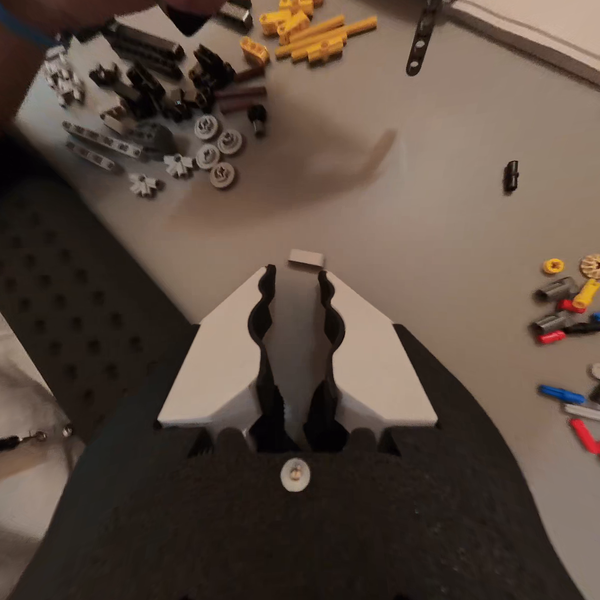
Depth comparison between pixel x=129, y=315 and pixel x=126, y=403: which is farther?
pixel x=129, y=315
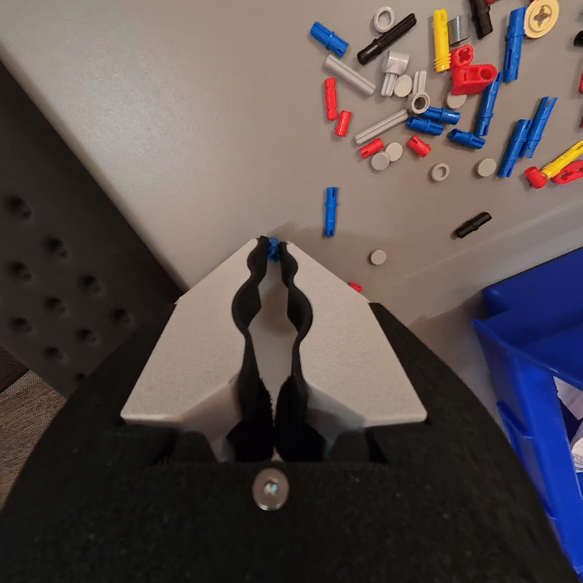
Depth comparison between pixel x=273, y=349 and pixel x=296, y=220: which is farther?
pixel x=273, y=349
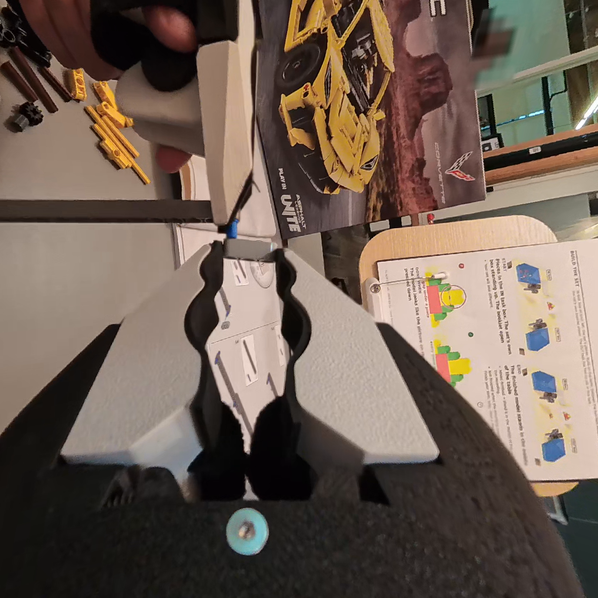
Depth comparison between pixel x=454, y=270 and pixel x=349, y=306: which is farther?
pixel x=454, y=270
